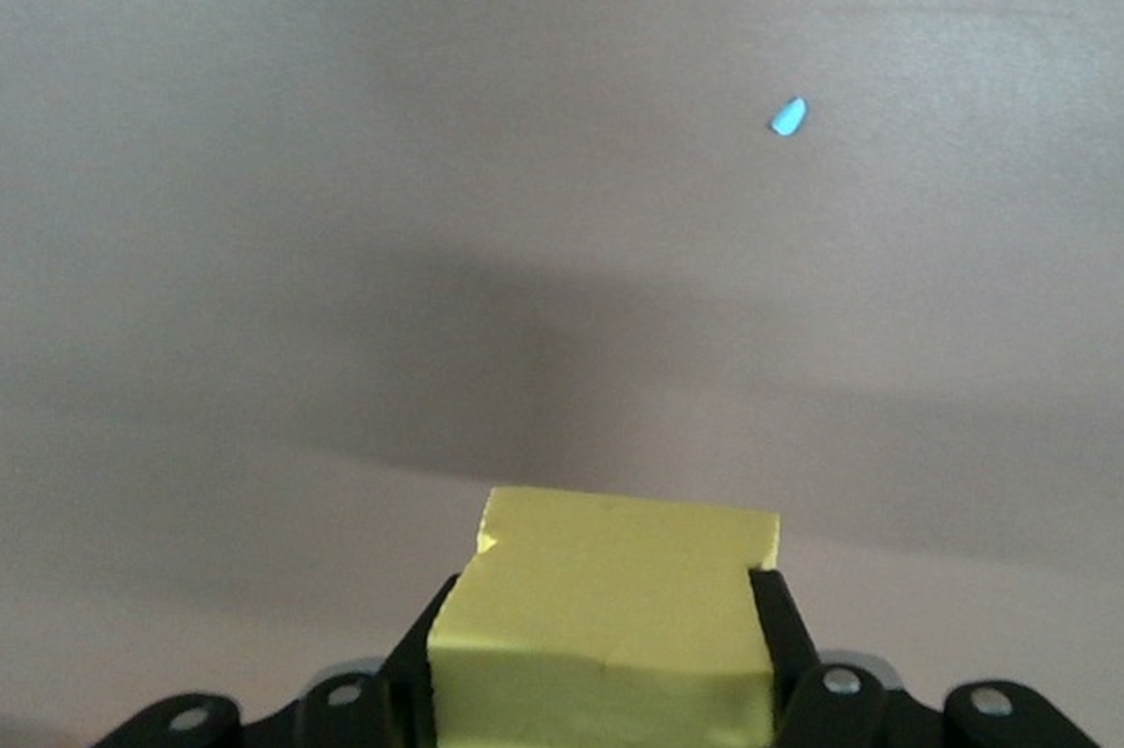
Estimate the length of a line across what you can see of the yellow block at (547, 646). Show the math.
Actual span ≈ 5.2 cm
Edges: (430, 644), (765, 652)
Span in pixels = √((765 − 430)² + (652 − 644)²) = 335 px
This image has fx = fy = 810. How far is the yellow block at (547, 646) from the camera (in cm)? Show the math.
Depth = focal length × actual span ÷ span in pixels = 810 × 5.2 ÷ 335 = 12.6 cm
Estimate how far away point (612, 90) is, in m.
0.252
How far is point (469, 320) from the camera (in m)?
0.279
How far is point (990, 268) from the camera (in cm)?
26.4
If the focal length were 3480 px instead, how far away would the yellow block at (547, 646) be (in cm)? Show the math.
Depth = focal length × actual span ÷ span in pixels = 3480 × 5.2 ÷ 335 = 54.0 cm
